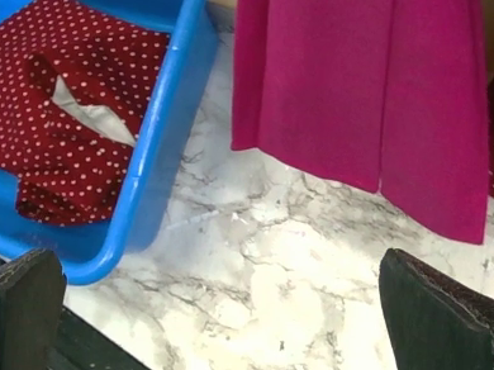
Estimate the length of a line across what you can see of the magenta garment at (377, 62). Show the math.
Real span ≈ 11.7 cm
Edges: (235, 62), (483, 63)
Apparent span = √((483 − 235)² + (63 − 62)²) = 248 px
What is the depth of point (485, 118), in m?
0.24
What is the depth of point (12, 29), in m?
0.63
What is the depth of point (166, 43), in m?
0.55
